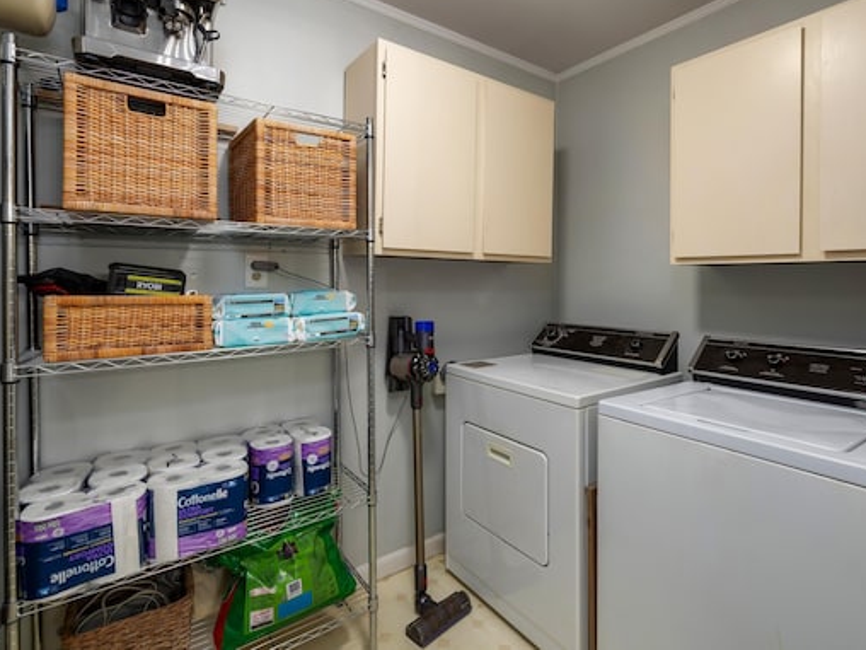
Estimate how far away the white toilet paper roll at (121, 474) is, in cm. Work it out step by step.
Endpoints: (87, 480), (148, 471)
Real size ≈ 18.1 cm
Size in pixels = √((148 − 87)² + (480 − 471)²) = 62 px
Focal length ≈ 460 px
Depth = focal length × real size ÷ size in pixels = 460 × 18.1 ÷ 62 = 134.3 cm
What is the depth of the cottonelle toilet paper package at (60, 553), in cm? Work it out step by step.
Endpoints: (64, 497), (64, 592)
Real size ≈ 23.6 cm
Size in pixels = 592 − 497 = 95 px
Depth = focal length × real size ÷ size in pixels = 460 × 23.6 ÷ 95 = 114.3 cm
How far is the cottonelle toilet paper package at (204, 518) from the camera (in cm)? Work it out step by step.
Endpoints: (243, 460), (154, 562)
Real size ≈ 39.2 cm
Size in pixels = √((243 − 154)² + (562 − 460)²) = 135 px
Depth = focal length × real size ÷ size in pixels = 460 × 39.2 ÷ 135 = 133.6 cm
